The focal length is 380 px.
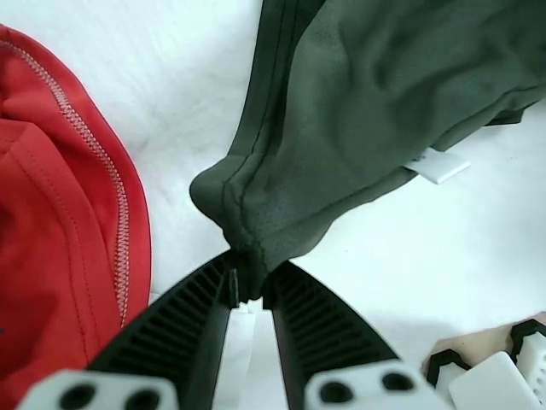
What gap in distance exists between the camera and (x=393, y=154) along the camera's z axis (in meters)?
0.176

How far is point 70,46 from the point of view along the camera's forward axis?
0.208m

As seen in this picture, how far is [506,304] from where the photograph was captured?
0.241 meters

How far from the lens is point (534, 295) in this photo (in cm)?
23.8

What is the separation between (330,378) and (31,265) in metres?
0.172

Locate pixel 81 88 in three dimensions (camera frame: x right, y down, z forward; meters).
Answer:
(-0.103, -0.063, 0.208)

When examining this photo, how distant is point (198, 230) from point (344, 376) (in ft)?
0.581

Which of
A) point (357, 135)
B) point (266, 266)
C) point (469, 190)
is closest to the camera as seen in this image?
point (266, 266)

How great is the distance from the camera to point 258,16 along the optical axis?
0.644 ft

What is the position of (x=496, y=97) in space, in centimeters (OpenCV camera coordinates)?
(10.4, -5.0, 18.0)

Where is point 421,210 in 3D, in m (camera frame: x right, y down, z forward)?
(0.086, 0.003, 0.225)

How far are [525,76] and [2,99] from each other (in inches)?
10.29

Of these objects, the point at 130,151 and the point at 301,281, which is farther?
the point at 130,151

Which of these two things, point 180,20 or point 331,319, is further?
point 180,20

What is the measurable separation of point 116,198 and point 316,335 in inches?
6.28

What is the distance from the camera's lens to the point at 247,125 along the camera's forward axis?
202 millimetres

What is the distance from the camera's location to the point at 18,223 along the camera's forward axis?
0.189 meters

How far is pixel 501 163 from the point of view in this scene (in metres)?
0.213

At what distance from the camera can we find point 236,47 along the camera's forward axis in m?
0.202

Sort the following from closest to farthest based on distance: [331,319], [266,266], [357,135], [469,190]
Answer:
[331,319], [266,266], [357,135], [469,190]

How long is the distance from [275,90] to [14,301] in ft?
0.547

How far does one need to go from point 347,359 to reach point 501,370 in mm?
194

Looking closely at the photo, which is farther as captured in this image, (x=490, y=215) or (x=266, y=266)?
(x=490, y=215)
